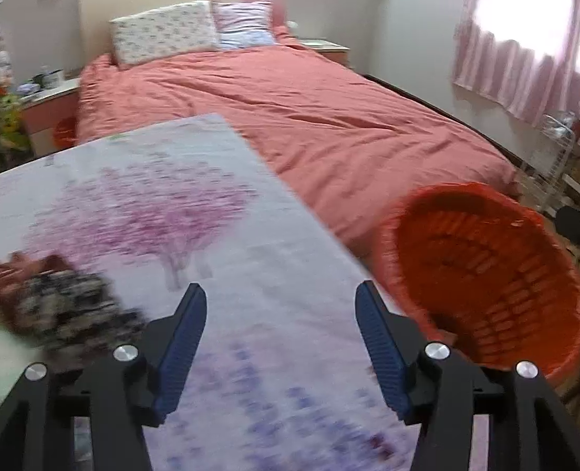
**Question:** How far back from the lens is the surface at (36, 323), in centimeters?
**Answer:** 13.5

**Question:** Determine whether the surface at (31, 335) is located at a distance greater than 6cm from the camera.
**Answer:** Yes.

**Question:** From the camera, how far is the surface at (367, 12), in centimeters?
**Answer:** 243.2

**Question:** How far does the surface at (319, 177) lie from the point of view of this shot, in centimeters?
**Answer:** 79.4

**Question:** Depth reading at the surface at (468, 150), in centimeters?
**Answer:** 98.9

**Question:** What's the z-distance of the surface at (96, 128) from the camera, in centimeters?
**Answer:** 100.0

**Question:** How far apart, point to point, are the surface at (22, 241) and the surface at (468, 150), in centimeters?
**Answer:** 120.9

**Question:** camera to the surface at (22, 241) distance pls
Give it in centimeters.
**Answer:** 24.7

